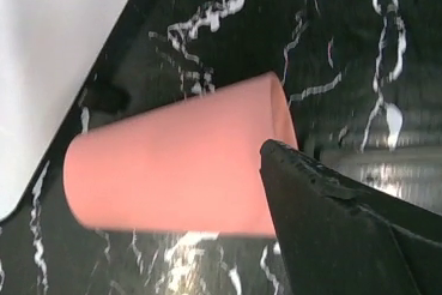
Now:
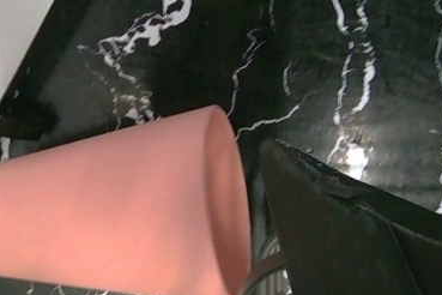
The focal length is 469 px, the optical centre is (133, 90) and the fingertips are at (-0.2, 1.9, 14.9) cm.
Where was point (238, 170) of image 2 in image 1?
[291, 131]
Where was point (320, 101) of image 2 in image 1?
[360, 70]
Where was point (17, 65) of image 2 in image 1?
[98, 51]
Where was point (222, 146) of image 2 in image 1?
[276, 110]
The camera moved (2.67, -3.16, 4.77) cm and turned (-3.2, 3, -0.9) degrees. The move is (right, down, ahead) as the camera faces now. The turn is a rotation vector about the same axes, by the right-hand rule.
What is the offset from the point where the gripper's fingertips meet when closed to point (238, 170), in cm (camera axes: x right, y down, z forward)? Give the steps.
In image 1: (291, 131)
Lens distortion: small
With the camera's turn undone = (291, 131) rotated by (3.2, -3, 0.9) degrees = (263, 106)
Parallax in y = 106 − 170 = -64 px
Pixels from centre = 106 − 90 = 16 px
Depth = (focal length × move down − pixels from centre × move ahead) / parallax = (469 × (-3.16) − 16 × 4.77) / (-64) = (-1482.04 − 76.32) / (-64) = -1558.36 / (-64) = 24.3 cm
Right of the camera = (x − centre x) × depth / focal length = (238 − 133) × 24.3 / 469 = 5.4 cm
Down from the camera = (y − centre y) × depth / focal length = (170 − 90) × 24.3 / 469 = 4.1 cm
Offset = (right, down, depth) − fingertips = (5.4, 4.1, 24.3) − (-0.2, 1.9, 14.9) = (5.6, 2.2, 9.4) cm
Is that point where the fingertips would close? no
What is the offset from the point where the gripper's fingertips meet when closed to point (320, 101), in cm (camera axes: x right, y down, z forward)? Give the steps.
In image 1: (360, 70)
Lens distortion: small
With the camera's turn undone = (360, 70) rotated by (3.2, -3, 0.9) degrees = (332, 48)
Parallax in y = 48 − 101 = -53 px
Pixels from centre = 48 − 90 = -42 px
Depth = (focal length × move down − pixels from centre × move ahead) / parallax = (469 × (-3.16) − (-42) × 4.77) / (-53) = (-1482.04 − (-200.34)) / (-53) = -1281.7 / (-53) = 24.2 cm
Right of the camera = (x − centre x) × depth / focal length = (320 − 133) × 24.2 / 469 = 9.6 cm
Down from the camera = (y − centre y) × depth / focal length = (101 − 90) × 24.2 / 469 = 0.6 cm
Offset = (right, down, depth) − fingertips = (9.6, 0.6, 24.2) − (-0.2, 1.9, 14.9) = (9.8, -1.3, 9.3) cm
Is that point where the fingertips would close? no
